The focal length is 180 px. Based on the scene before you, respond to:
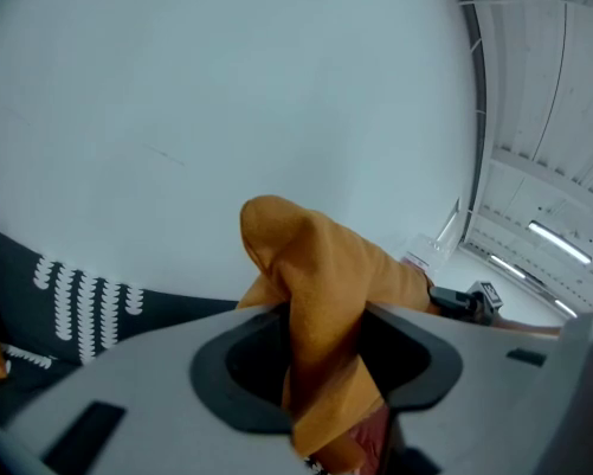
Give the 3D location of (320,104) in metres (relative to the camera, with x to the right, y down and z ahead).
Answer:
(0.054, -0.355, 0.401)

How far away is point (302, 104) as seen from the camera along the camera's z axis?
1.258ft

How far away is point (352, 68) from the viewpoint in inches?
14.47

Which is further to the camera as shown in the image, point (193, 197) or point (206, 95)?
point (193, 197)

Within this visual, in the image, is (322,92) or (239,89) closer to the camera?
(239,89)

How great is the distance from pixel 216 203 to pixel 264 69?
33.2 cm

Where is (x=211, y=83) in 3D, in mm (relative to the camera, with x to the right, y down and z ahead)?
(-185, -301, 274)

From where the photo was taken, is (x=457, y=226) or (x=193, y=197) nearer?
(x=193, y=197)

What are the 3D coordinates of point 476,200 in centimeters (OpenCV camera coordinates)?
(313.7, -57.1, 216.5)

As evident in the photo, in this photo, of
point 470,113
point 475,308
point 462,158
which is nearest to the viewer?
point 475,308

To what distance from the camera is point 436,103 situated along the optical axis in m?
0.613

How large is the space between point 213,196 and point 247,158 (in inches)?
4.85

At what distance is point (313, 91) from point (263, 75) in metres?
0.138

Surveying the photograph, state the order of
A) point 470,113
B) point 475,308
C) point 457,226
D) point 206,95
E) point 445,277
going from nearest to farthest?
point 475,308 < point 206,95 < point 470,113 < point 457,226 < point 445,277

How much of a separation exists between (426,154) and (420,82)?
0.432m

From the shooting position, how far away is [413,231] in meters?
1.270

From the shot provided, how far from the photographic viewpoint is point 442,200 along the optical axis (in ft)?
4.404

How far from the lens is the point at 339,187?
59.8cm

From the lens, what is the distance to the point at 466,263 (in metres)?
4.229

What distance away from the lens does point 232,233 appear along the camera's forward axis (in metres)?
0.496

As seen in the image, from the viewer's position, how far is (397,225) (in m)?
1.022

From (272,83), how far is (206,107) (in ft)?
0.518

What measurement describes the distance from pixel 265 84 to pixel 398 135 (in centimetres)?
58.9
